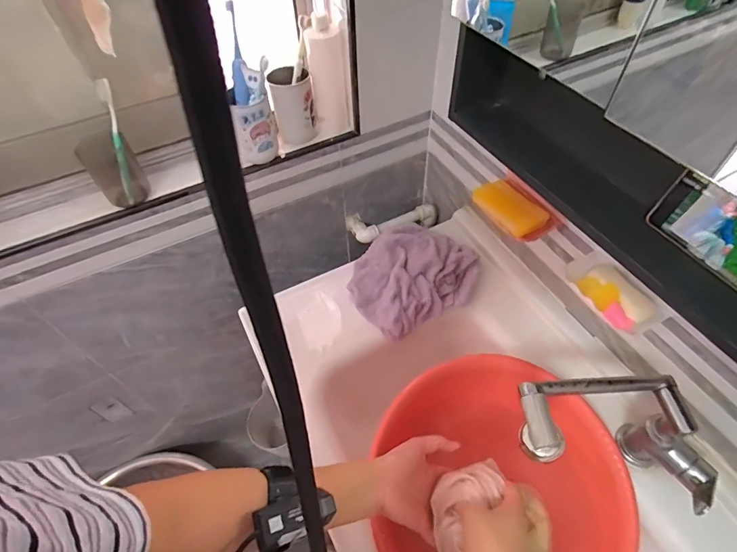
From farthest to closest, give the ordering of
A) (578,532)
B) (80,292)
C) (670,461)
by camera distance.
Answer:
(80,292) → (578,532) → (670,461)

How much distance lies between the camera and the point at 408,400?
606 millimetres

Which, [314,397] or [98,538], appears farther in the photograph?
[314,397]

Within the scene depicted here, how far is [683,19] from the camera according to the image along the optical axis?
1157 mm

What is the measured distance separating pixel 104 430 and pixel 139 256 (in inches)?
24.49

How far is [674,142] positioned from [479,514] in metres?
1.95

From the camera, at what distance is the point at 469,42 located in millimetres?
583

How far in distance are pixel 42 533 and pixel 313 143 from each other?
0.74 m

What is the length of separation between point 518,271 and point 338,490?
0.52 m

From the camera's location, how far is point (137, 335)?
95.6 centimetres

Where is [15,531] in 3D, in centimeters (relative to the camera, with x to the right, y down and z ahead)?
(-19.1, 13.8, 22.8)

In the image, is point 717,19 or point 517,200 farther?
point 717,19

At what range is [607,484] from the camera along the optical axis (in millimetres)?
607

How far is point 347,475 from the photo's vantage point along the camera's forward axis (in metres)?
0.48

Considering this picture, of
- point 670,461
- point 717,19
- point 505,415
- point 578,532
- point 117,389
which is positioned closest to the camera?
point 670,461

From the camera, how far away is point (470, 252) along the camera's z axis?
2.688 ft

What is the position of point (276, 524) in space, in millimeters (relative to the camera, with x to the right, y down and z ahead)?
(-81, 219, 371)

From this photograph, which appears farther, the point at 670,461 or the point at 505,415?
the point at 505,415

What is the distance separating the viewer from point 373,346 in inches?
29.82

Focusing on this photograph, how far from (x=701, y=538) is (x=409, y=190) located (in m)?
0.83

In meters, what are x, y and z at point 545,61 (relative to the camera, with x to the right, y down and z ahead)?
(0.421, -0.511, 1.004)

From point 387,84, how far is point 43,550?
2.709 feet

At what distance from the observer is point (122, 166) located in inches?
29.19
